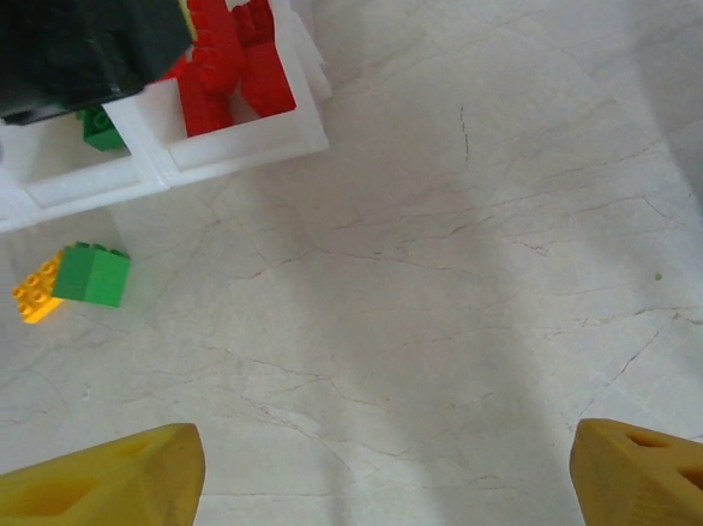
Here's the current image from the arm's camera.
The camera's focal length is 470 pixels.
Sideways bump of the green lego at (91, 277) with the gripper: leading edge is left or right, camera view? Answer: left
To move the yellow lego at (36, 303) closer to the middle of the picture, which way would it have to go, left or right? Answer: right
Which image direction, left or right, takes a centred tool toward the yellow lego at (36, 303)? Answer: left
